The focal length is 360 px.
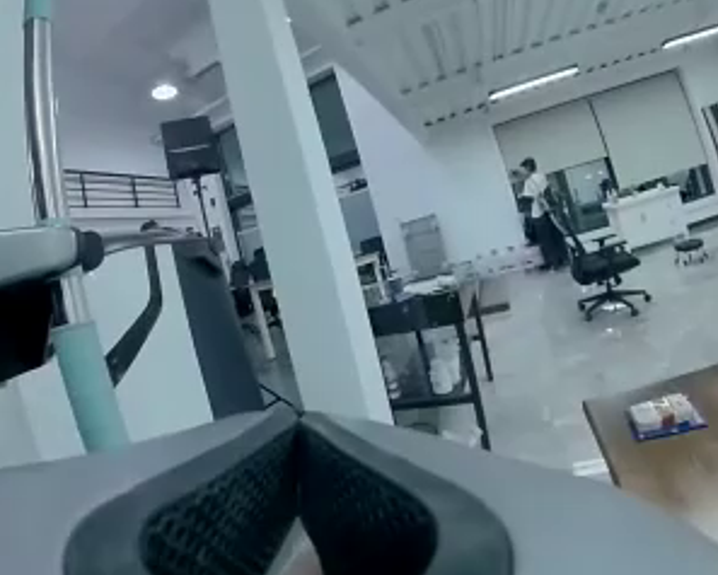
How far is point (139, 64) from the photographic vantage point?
5.067 m

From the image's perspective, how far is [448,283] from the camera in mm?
1716

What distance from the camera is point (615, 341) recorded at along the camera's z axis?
252.6 centimetres

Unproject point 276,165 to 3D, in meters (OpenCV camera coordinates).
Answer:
(-0.276, -0.415, 1.172)

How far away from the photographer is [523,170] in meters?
5.454

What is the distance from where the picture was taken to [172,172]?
1.618 metres

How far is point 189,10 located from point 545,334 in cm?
635.7

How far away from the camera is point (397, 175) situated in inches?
247.09

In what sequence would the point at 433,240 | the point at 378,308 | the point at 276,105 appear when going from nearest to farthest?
1. the point at 276,105
2. the point at 378,308
3. the point at 433,240

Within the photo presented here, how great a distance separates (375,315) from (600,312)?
8.490 feet

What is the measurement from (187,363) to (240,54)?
3.692ft

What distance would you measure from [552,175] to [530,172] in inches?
12.98

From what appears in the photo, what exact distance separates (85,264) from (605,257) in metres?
3.662

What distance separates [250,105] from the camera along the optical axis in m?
1.163

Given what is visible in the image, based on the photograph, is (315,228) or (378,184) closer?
(315,228)

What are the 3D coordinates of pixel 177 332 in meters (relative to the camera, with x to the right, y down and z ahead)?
(-0.563, 0.153, 1.065)

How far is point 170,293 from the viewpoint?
1.064 metres

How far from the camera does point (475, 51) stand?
11.597 feet

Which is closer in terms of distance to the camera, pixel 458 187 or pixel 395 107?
pixel 395 107

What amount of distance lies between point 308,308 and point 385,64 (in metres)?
3.208

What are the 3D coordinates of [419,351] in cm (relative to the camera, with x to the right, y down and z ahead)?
(41.7, 44.2, 254.4)

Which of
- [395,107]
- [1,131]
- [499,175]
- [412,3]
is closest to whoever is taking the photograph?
[1,131]
